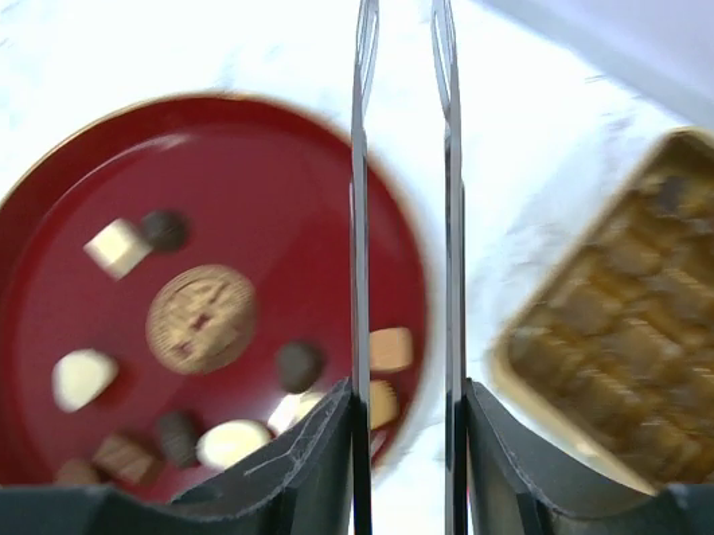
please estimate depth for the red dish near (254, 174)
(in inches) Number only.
14

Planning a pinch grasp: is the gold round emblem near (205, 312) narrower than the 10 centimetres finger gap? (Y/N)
Y

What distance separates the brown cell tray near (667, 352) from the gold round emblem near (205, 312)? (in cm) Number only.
29

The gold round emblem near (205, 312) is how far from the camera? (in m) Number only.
0.34

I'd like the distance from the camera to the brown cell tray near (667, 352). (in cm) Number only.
32

